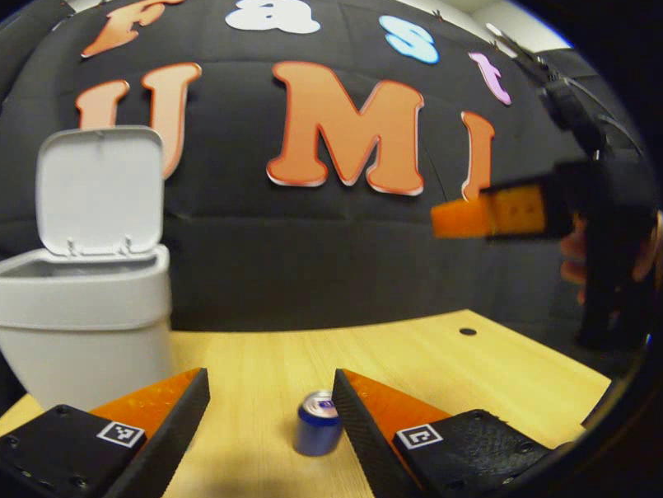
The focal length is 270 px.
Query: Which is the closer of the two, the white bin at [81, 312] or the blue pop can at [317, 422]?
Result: white bin
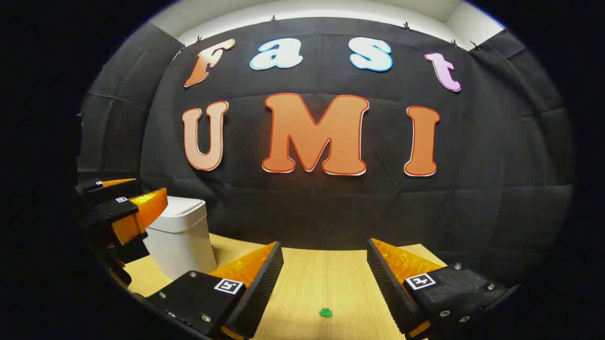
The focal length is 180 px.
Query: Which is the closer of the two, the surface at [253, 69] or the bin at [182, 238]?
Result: bin at [182, 238]
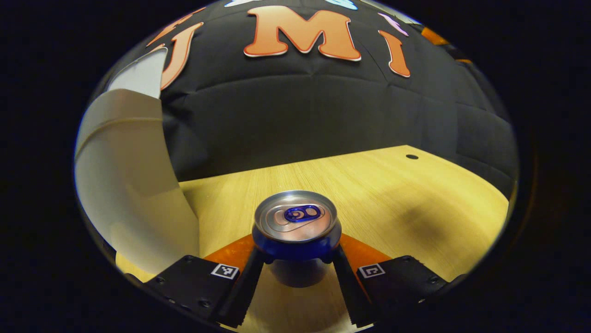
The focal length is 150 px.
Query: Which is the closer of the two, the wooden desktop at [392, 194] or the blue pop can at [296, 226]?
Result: blue pop can
